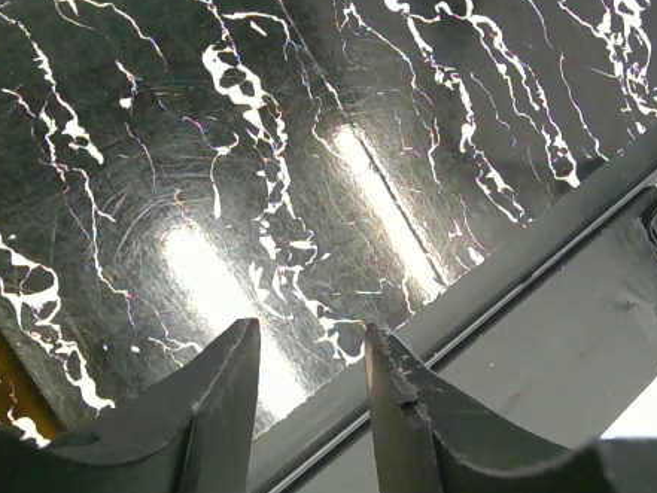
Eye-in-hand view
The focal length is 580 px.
Give me the range from the camera to point 116,425.
=> Approx. 7.6 cm
I'd like to know the distance between point 550,431 and point 586,309.
=> Approx. 9.2 cm
Estimate the distance from the camera to point 647,368.
=> Approx. 44.0 cm
Give me the range from the camera to point 550,431.
=> Approx. 40.0 cm
Determine the additional camera distance of point 586,309 over point 146,26.
=> Approx. 10.0 cm
Who's closer to the camera, point 391,413 or point 452,33?
=> Point 391,413
Next, the distance between point 452,33 and point 647,368.
=> Approx. 28.9 cm
